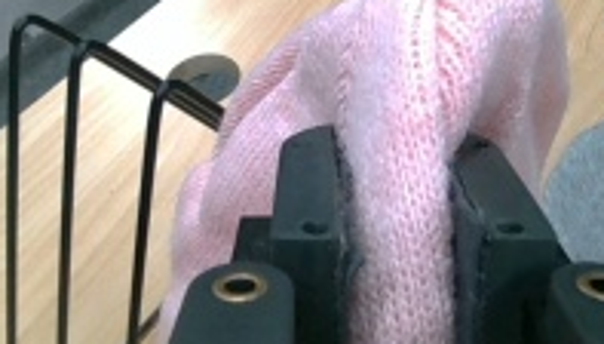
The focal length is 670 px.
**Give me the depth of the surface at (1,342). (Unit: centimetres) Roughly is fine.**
About 33 centimetres from the camera.

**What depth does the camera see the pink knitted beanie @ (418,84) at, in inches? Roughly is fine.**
Looks like 4 inches.

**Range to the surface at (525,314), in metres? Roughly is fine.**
Close to 0.08 metres.

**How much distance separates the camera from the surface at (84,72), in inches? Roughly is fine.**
The camera is 18 inches from the surface at (84,72).

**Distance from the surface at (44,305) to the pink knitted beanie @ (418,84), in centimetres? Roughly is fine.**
Around 30 centimetres, point to point.

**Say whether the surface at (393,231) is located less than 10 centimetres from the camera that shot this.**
Yep.

